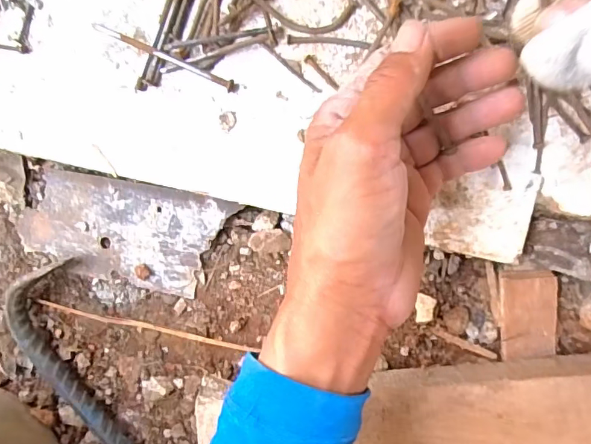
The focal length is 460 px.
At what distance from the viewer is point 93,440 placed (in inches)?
14.86

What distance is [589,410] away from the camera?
289 millimetres

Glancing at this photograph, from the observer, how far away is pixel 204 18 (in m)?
0.293

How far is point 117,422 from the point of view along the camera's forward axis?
15.13 inches

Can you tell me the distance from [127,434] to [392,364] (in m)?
0.226

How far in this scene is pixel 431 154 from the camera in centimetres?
24.9

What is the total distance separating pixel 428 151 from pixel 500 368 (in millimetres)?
165

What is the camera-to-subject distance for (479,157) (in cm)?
24.6

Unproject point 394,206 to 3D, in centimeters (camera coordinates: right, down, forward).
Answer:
(3.8, -0.6, 17.9)

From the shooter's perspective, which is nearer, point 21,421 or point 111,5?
point 111,5

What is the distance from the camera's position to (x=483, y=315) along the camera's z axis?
33.5cm

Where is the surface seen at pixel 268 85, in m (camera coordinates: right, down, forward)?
(-0.017, -0.087, 0.295)

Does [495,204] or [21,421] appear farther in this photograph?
[21,421]

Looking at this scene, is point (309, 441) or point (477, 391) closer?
point (309, 441)

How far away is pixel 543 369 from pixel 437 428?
80 mm

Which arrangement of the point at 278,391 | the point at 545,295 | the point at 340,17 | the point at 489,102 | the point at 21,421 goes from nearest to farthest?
the point at 278,391
the point at 489,102
the point at 340,17
the point at 545,295
the point at 21,421

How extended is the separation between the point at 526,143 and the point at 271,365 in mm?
203

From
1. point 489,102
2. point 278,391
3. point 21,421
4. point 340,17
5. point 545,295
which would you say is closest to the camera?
point 278,391

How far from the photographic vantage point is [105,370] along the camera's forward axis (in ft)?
1.239

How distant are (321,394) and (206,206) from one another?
0.614ft

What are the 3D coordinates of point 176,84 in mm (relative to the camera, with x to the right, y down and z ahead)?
(-78, -89, 302)

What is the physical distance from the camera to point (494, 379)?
0.295 m

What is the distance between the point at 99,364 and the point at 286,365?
0.254 m
